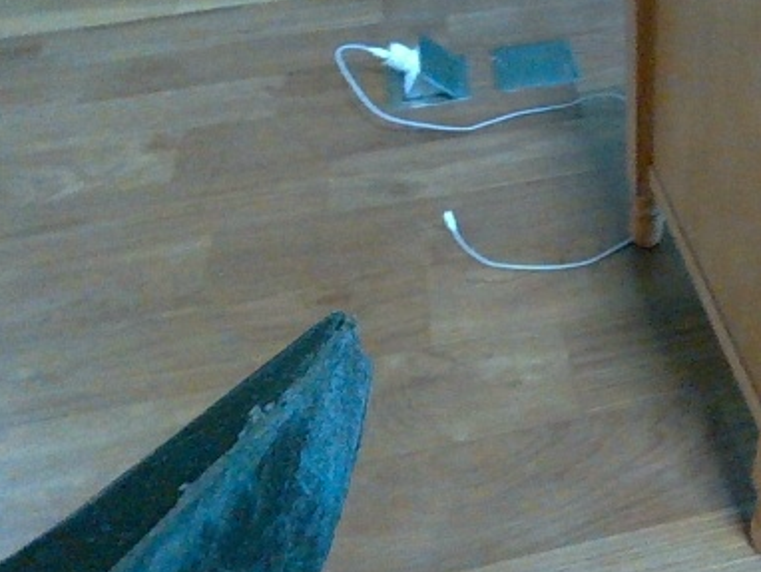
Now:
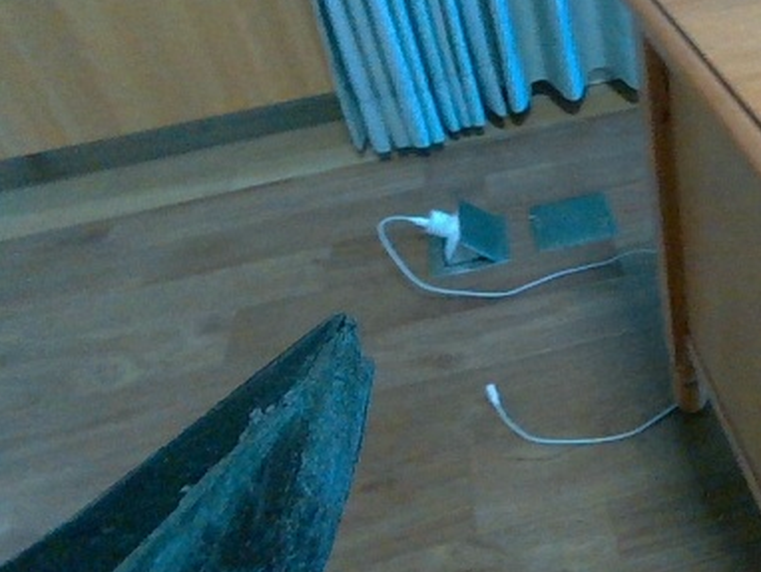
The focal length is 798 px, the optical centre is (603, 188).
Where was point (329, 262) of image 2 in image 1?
[282, 89]
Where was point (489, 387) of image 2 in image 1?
[446, 214]
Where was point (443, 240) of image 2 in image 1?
[402, 74]
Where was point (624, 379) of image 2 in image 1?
[581, 214]
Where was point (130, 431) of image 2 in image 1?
[75, 240]
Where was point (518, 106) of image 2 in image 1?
out of view
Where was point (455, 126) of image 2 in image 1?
out of view
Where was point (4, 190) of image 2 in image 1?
out of view
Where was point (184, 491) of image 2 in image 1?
on the gripper
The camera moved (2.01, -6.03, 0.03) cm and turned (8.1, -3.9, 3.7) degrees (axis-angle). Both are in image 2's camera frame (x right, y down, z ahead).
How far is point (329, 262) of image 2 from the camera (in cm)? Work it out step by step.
In image 1: (282, 89)
Lens distortion: small
Corrected for the turn = (282, 89) rotated by (-8.1, 3.9, -3.7) degrees = (343, 222)
Disparity in y = 222 - 262 = -40 px
Pixels from centre = 222 - 188 = 34 px
Depth = (focal length × move down - pixels from centre × move ahead) / disparity = (798 × (-6.03) - 34 × 0.03) / (-40) = (-4811.94 - 1.02) / (-40) = -4812.96 / (-40) = 120.3 cm
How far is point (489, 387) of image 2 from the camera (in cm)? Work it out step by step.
In image 1: (446, 214)
Lens distortion: small
Corrected for the turn = (446, 214) rotated by (-8.1, 3.9, -3.7) degrees = (505, 336)
Disparity in y = 336 - 387 = -51 px
Pixels from centre = 336 - 188 = 148 px
Depth = (focal length × move down - pixels from centre × move ahead) / disparity = (798 × (-6.03) - 148 × 0.03) / (-51) = (-4811.94 - 4.44) / (-51) = -4816.38 / (-51) = 94.4 cm
